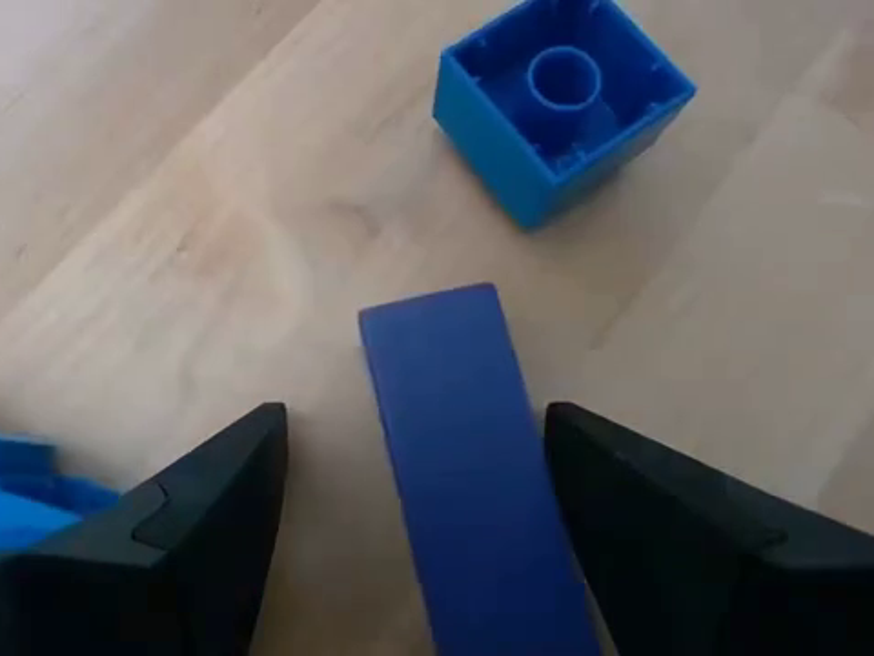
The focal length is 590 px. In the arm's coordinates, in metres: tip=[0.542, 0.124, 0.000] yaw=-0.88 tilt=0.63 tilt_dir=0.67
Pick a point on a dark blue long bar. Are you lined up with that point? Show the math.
Dark blue long bar: at (470, 474)
Spot straight below the gripper: (411, 437)
Gap right in the image: about 0.008 m
Gap up in the image: about -0.008 m
Image right, in the arm's axes = (cos(yaw), sin(yaw)) = (cos(-0.88), sin(-0.88)) = (0.637, -0.771)
Image up, in the arm's axes = (-sin(yaw), cos(yaw)) = (0.771, 0.637)
Move = gap right * image right + gap up * image up = 0.008 * (0.637, -0.771) + (-0.008) * (0.771, 0.637) = (-0.001, -0.011) m
Target = tip + move = (0.542, 0.124) + (-0.001, -0.011) = (0.541, 0.113) m
Distance to move = sqrt((-0.001)^2 + (-0.011)^2) = 0.011 m
Lined up (within 0.02 m)? 0.011 < 0.02, so yes
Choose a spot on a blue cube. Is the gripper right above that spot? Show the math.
Blue cube: at (561, 101)
Spot straight below the gripper: (411, 437)
Gap right in the image: about 0.027 m
Gap up in the image: about 0.059 m
Image right, in the arm's axes = (cos(yaw), sin(yaw)) = (cos(-0.88), sin(-0.88)) = (0.637, -0.771)
Image up, in the arm's axes = (-sin(yaw), cos(yaw)) = (0.771, 0.637)
Move = gap right * image right + gap up * image up = 0.027 * (0.637, -0.771) + 0.059 * (0.771, 0.637) = (0.063, 0.017) m
Target = tip + move = (0.542, 0.124) + (0.063, 0.017) = (0.605, 0.141) m
Distance to move = sqrt(0.063^2 + 0.017^2) = 0.065 m
Lined up (within 0.02 m)? 0.065 >= 0.02, so no
